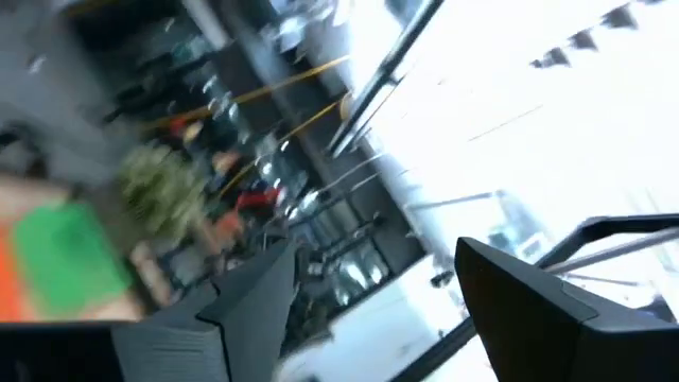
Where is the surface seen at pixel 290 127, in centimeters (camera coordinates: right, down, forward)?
(-70.0, -88.5, 458.0)

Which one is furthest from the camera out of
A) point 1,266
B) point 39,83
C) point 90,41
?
point 90,41

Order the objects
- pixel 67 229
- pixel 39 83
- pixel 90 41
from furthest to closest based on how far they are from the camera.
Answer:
pixel 90 41, pixel 39 83, pixel 67 229

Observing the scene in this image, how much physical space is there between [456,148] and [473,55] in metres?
1.04

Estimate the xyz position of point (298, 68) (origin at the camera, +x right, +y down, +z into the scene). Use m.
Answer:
(-0.584, -1.668, 4.544)

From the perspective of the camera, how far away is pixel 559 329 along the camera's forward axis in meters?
0.06

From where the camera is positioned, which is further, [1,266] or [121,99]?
[121,99]

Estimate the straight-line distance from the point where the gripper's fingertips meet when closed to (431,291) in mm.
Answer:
4997

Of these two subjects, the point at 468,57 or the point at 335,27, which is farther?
the point at 335,27

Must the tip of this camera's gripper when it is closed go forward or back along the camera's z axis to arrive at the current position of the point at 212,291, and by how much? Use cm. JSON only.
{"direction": "back", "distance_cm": 3.9}

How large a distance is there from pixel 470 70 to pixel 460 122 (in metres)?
0.57

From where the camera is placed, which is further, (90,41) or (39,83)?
(90,41)

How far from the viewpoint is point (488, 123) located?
3.05 metres

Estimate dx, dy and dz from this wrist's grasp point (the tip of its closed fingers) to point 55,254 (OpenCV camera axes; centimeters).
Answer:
(-41.3, 6.5, 36.7)

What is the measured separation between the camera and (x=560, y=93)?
7.733 ft

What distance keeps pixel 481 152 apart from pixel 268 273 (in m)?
3.54

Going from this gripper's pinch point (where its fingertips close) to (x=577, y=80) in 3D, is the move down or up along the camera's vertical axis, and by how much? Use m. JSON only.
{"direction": "up", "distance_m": 0.763}

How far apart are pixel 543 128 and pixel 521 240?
130.9cm

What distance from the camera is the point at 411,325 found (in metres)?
4.54

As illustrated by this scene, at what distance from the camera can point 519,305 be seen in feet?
0.24

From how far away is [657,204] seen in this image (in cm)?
219.9

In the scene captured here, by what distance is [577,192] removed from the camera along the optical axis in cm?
265.1

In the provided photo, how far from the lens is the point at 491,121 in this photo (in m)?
3.00

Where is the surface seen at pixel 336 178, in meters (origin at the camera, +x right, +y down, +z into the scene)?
(-0.080, -0.211, 4.698)

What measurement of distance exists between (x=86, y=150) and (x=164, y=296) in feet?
10.72

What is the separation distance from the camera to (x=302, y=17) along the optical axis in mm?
4247

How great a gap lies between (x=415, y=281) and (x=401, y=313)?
0.47 metres
